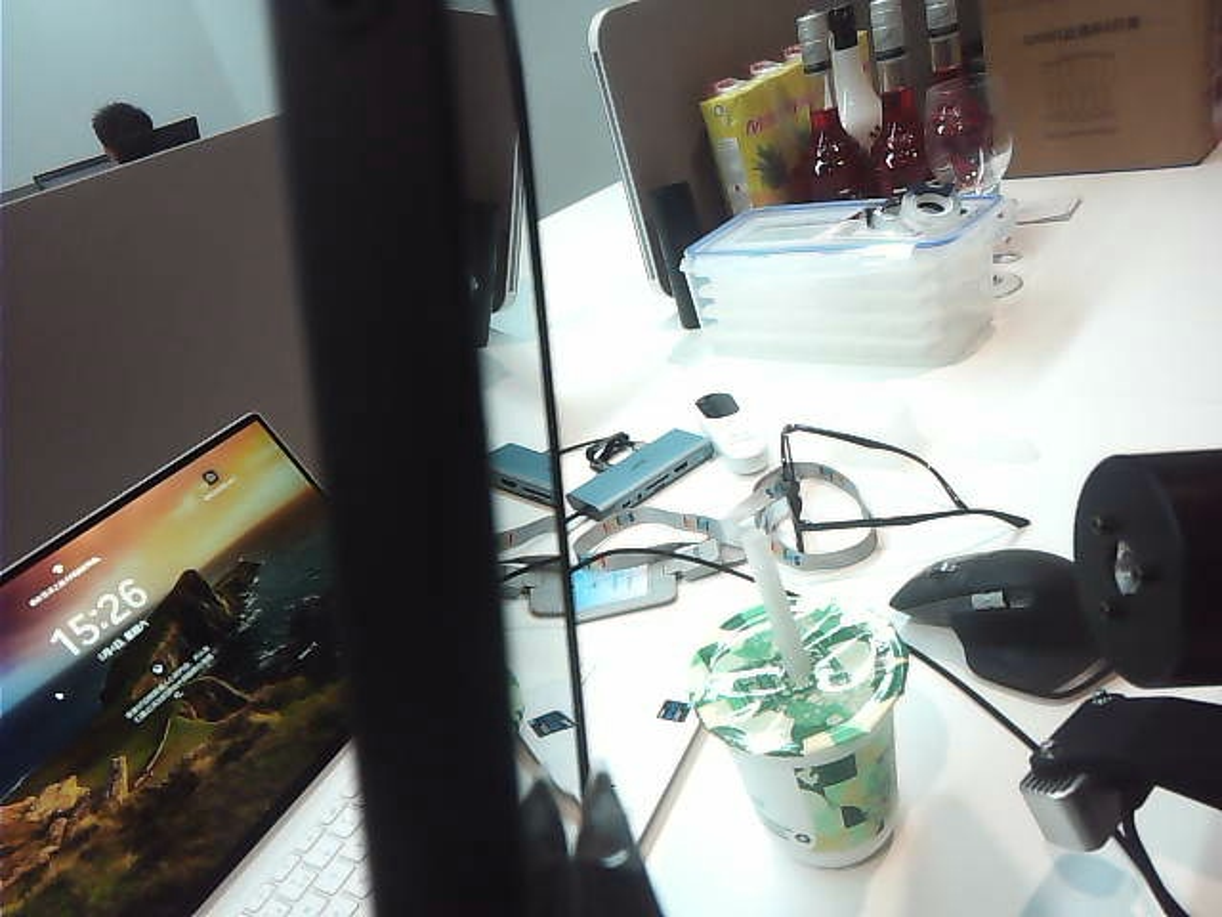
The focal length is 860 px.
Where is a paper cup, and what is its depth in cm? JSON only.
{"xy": [812, 744], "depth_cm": 32.5}
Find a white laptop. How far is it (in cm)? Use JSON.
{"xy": [180, 763], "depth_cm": 46.2}
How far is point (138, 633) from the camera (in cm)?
46.7
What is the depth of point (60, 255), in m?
0.59
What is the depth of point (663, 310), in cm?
108.8
